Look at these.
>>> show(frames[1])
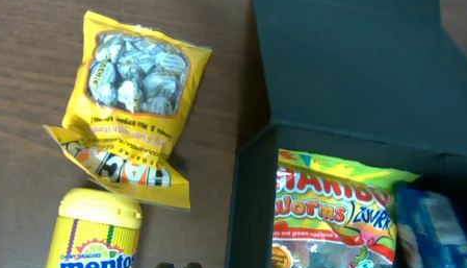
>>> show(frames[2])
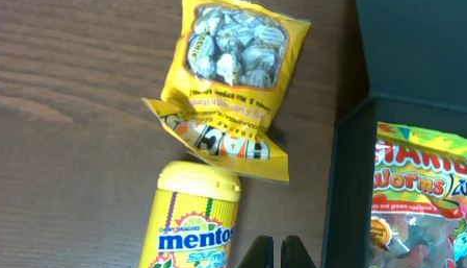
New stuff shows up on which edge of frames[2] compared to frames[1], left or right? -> left
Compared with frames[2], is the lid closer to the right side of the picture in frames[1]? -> no
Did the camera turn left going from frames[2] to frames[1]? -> no
